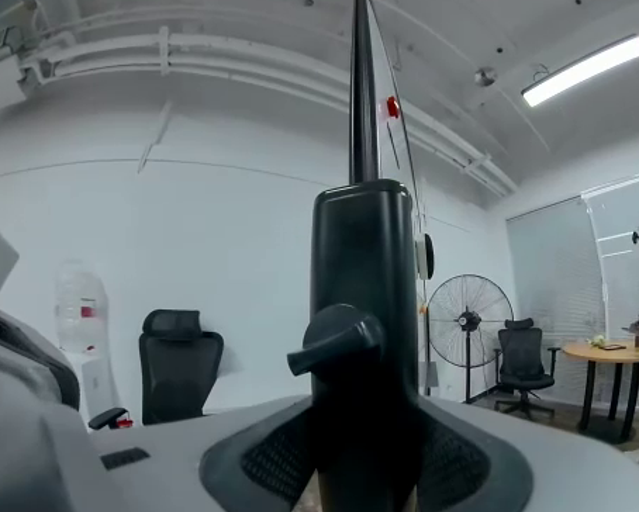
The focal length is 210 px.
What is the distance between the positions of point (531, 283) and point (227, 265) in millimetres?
3228

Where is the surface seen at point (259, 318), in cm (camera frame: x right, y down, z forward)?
(-39.8, 39.6, 135.0)

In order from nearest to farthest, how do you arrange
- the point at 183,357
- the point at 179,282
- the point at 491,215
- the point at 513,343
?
the point at 183,357, the point at 179,282, the point at 513,343, the point at 491,215

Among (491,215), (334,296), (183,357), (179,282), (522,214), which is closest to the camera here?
(334,296)

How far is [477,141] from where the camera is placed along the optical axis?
2.221m

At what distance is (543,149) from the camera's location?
1.743 metres

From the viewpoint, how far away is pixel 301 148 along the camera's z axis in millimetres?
1817

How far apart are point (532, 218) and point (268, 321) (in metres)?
3.229

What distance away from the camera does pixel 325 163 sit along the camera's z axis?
184.6 cm

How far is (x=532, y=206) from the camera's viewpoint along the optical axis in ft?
6.272

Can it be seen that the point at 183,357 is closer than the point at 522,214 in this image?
Yes

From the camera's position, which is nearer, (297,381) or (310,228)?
(297,381)

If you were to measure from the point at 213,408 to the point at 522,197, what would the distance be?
12.148ft

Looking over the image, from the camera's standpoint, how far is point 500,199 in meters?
2.386

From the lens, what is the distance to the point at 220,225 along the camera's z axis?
4.730ft

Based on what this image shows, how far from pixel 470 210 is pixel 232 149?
2845 millimetres

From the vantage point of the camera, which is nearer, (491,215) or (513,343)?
(513,343)

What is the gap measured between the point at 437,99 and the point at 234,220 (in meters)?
2.385

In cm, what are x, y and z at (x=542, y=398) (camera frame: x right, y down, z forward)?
(246.2, 155.4, 120.9)

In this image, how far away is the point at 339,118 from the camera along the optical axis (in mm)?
2077

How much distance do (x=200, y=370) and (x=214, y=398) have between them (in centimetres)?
33.5

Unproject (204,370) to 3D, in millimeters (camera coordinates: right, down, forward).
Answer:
(-673, 611, 1056)

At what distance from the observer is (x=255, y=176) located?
1.614 metres
